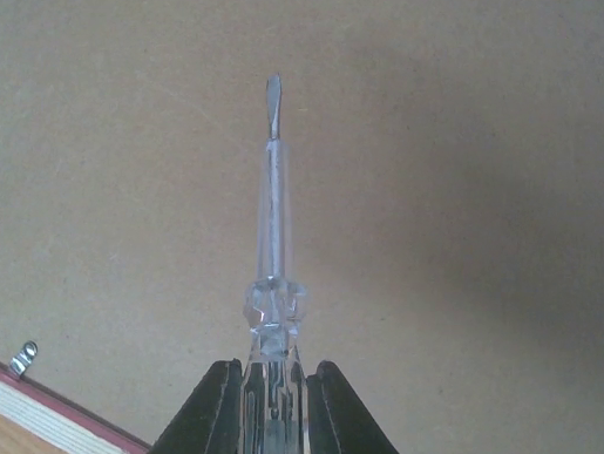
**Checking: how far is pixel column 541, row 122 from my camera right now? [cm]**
18 cm.

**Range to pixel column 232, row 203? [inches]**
8 in.

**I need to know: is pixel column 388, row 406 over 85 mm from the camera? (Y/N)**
Y.

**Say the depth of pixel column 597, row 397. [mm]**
172 mm.

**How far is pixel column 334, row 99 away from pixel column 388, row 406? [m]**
0.13 m.

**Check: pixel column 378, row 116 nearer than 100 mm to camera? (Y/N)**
N.

